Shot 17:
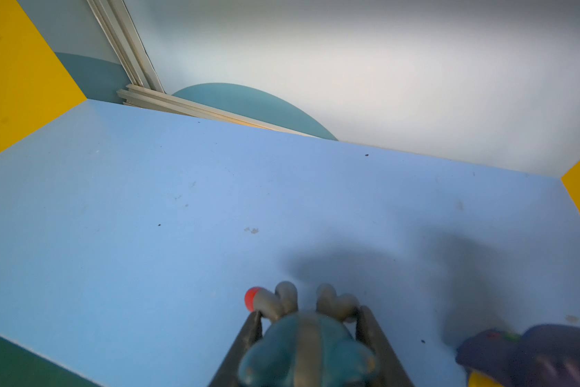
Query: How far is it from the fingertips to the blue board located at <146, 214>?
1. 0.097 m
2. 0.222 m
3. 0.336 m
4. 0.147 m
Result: 4
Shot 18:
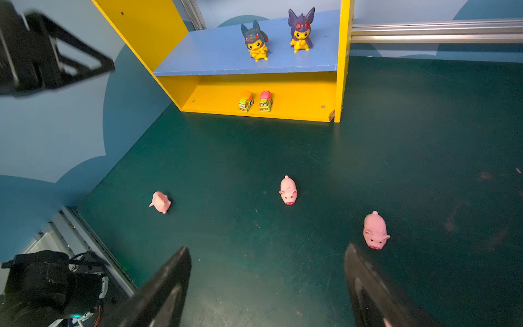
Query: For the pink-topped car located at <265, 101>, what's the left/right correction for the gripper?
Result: Right by 0.007 m
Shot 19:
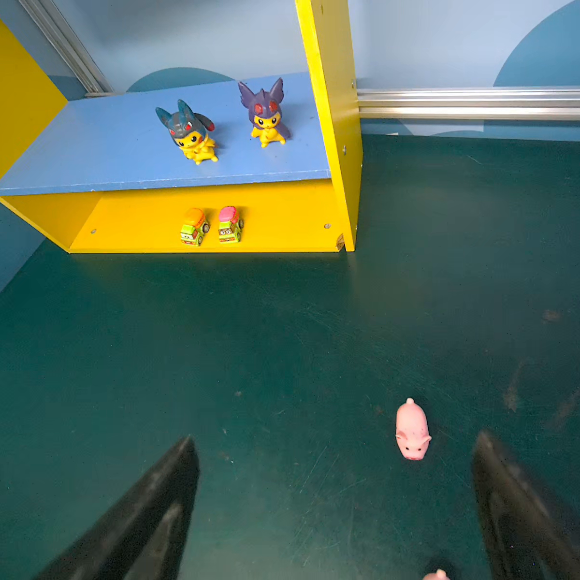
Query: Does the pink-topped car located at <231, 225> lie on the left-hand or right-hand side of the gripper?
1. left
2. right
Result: 1
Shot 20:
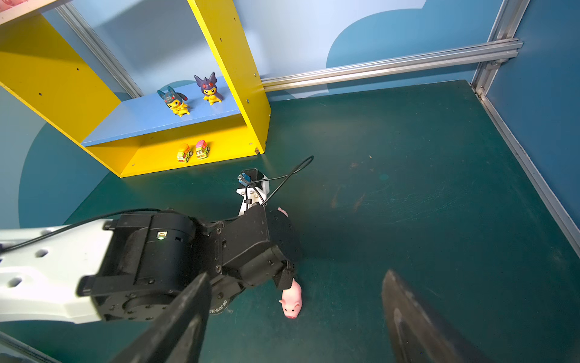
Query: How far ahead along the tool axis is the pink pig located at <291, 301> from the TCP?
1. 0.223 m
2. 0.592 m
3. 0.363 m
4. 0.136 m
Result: 4
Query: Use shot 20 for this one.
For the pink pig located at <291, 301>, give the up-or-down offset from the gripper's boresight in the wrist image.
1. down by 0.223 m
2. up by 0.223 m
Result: 1
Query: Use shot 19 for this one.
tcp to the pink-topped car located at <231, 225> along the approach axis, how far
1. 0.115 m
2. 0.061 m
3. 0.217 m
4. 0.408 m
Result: 4
